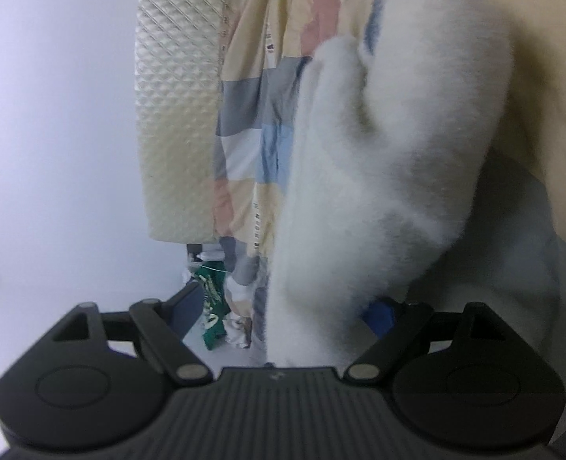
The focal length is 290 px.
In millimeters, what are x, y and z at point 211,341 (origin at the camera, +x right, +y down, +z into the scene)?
(-375, 594, 1446)

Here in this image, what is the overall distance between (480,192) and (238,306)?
120.0cm

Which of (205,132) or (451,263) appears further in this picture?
(205,132)

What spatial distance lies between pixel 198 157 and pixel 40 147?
2.979ft

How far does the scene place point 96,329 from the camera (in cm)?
6.7

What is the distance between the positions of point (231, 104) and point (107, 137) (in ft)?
2.707

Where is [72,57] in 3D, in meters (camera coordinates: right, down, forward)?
(-0.961, -0.774, 0.892)

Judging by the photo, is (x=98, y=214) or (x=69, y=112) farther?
(x=98, y=214)

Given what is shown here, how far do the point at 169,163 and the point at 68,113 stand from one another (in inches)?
23.93

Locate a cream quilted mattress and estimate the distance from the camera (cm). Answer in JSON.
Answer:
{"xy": [177, 131], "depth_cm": 113.1}

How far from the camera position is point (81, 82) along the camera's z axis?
3.198 feet

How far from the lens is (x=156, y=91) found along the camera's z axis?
1.021 metres

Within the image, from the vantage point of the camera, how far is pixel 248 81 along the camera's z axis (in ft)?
2.218

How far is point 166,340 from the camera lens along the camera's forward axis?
2.71 inches

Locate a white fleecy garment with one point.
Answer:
[385,179]

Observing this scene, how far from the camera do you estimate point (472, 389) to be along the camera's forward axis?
45 millimetres

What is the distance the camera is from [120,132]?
115.6 centimetres

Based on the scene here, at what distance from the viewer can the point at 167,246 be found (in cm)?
156.4

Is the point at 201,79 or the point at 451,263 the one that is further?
the point at 201,79
